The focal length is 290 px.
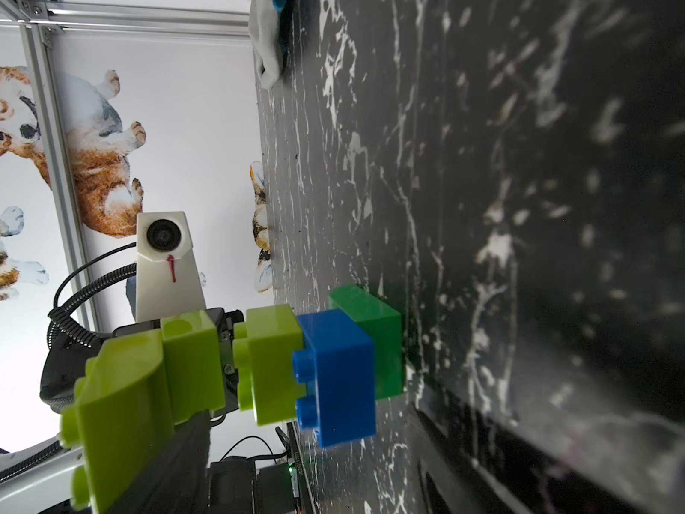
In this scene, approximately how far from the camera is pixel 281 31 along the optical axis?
25.7 cm

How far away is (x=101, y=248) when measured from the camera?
1.934ft

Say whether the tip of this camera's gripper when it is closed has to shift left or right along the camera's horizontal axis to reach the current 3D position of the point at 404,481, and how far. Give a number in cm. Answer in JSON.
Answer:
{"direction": "right", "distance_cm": 3.5}

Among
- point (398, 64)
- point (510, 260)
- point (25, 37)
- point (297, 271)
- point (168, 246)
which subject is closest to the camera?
point (510, 260)

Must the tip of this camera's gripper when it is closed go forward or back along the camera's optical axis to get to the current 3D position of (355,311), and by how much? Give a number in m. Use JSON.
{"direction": "forward", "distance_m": 0.023}

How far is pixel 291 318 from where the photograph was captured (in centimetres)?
11.1

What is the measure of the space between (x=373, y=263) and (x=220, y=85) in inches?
26.26

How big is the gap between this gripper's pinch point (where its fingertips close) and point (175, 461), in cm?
4.2

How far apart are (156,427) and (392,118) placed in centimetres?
11.8

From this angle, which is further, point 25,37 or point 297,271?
point 25,37

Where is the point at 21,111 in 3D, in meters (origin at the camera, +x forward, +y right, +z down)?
(0.506, -0.642, -0.272)

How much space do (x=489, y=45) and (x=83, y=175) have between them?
776 millimetres

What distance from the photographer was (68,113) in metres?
0.535

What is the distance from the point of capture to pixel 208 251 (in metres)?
0.663

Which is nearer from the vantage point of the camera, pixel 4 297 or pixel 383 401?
pixel 383 401

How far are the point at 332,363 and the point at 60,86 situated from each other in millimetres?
802

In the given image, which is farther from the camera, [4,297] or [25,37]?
[4,297]

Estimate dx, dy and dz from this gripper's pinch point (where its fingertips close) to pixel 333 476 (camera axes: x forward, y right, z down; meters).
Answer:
(0.153, 0.001, 0.125)

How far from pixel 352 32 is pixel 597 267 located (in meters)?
0.127

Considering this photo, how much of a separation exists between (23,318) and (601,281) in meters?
0.909

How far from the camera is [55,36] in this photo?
1.682 ft

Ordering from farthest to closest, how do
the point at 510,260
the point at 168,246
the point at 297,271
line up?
the point at 297,271 > the point at 168,246 > the point at 510,260

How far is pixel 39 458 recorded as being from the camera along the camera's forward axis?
23.5 centimetres

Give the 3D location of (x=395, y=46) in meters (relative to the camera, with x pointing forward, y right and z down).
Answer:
(0.099, 0.017, -0.065)

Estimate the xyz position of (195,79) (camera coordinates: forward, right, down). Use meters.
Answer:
(0.601, -0.323, -0.362)

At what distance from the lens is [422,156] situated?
9.1 centimetres

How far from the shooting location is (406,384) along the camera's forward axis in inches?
4.44
